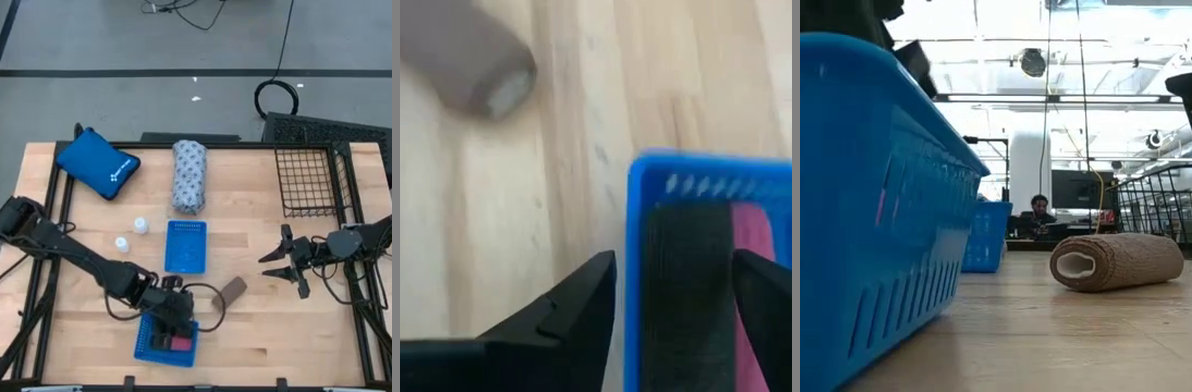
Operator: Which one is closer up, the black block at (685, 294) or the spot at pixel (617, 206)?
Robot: black block at (685, 294)
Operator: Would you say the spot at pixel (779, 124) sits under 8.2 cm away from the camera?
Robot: no
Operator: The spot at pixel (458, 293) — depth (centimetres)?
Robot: 16.7
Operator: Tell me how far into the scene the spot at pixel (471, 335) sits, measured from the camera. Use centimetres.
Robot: 16.4
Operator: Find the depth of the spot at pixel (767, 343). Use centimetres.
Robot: 7.8
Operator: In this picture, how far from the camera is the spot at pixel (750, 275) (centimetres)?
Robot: 8.7
